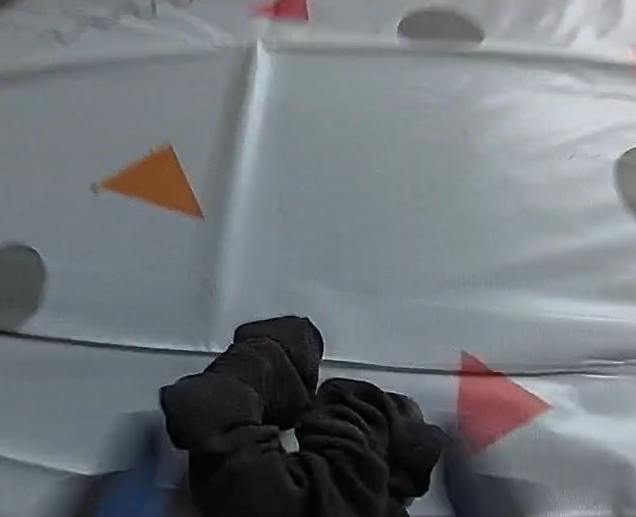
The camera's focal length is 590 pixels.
which is deeper point x=490, y=90 or the black scrunchie at x=303, y=450 My answer is point x=490, y=90.
Depth of point x=409, y=426 from the viewer? Estimated at 11.1 centimeters.
What is the direct line distance between point x=409, y=426 and point x=295, y=68? Around 12.3 centimeters.
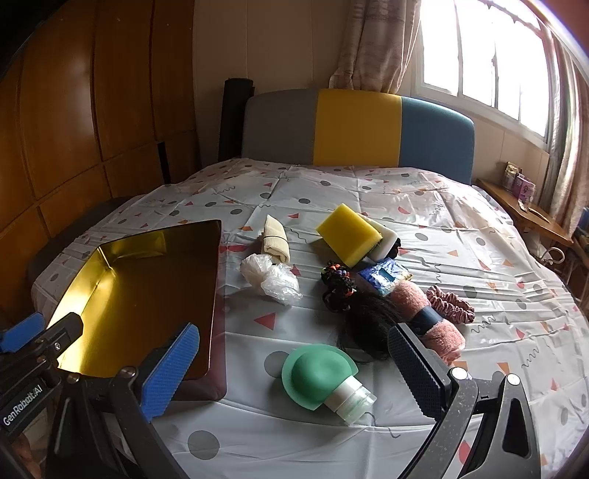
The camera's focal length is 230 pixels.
which is deeper the yellow sponge block at x=348, y=234 or point x=319, y=77 My answer is point x=319, y=77.
Depth of point x=213, y=422 from the viewer? Estimated at 15.7 centimeters.
What is the direct line distance between the blue packet at x=383, y=275 and the pale cap at x=350, y=399? Around 18.2 centimeters.
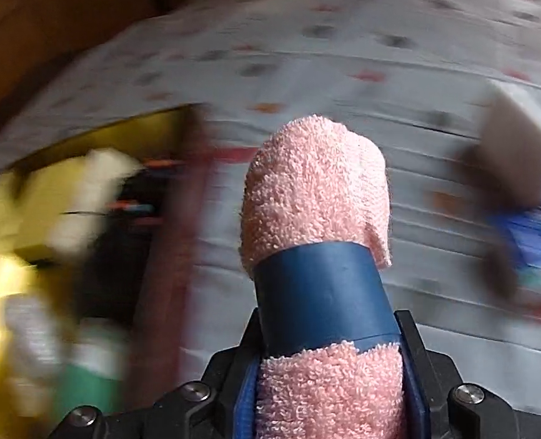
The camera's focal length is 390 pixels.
which is deeper the bed at x=458, y=83 or the grey box at x=521, y=152 My answer is the bed.
Depth of point x=44, y=196 from the viewer? Estimated at 32.0 centimeters.
What is the direct line distance between the grey box at x=521, y=152 and the bed at x=458, y=83? Around 14.5 centimeters.
